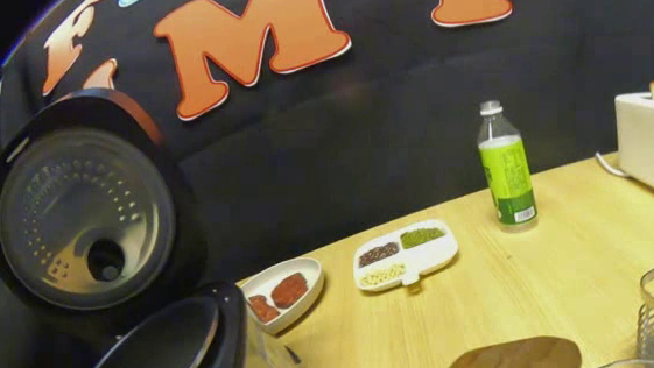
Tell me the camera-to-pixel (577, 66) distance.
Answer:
approximately 61.6 cm
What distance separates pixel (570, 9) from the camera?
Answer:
approximately 58.6 cm
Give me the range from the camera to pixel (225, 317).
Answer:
approximately 25.2 cm
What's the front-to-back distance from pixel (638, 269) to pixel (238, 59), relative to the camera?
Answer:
approximately 41.1 cm
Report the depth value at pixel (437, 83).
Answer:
approximately 67.5 cm
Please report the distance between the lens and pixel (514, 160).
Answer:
approximately 44.4 cm
